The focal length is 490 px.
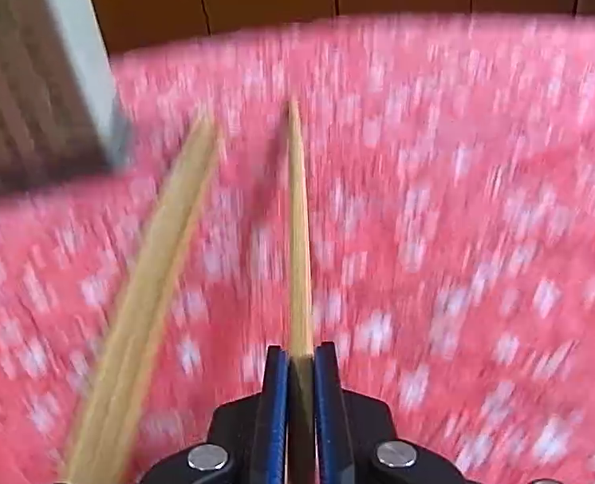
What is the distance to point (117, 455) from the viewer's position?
0.471 feet

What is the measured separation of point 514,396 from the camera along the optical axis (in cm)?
14.6

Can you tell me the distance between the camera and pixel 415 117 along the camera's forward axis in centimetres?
26.5

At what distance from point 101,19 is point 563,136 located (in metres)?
1.41

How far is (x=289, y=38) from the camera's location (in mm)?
349

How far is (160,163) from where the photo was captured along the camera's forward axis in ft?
0.84

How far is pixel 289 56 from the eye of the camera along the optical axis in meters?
0.33

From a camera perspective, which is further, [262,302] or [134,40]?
[134,40]

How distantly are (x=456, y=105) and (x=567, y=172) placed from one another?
7.9 cm

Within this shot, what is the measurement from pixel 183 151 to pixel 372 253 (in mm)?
121

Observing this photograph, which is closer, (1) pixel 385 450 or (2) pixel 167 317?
(1) pixel 385 450

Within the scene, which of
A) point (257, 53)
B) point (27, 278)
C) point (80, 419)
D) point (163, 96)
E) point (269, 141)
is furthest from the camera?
point (257, 53)

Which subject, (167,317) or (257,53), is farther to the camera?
(257,53)

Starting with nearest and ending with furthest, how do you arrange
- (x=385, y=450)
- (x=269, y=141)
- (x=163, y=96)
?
(x=385, y=450) < (x=269, y=141) < (x=163, y=96)

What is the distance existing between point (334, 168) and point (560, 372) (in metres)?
0.14

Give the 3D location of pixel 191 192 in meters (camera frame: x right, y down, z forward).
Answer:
(-0.051, -0.024, 0.232)

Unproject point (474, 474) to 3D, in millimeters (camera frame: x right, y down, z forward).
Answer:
(53, 71, 131)

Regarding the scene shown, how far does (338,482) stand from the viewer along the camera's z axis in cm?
7.2

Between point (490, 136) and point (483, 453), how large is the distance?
171 millimetres

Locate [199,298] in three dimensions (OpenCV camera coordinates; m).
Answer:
(-0.039, 0.022, 0.191)

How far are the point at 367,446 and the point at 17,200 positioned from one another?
24.8 cm

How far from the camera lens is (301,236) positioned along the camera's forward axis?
0.16m

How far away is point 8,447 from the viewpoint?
149 millimetres
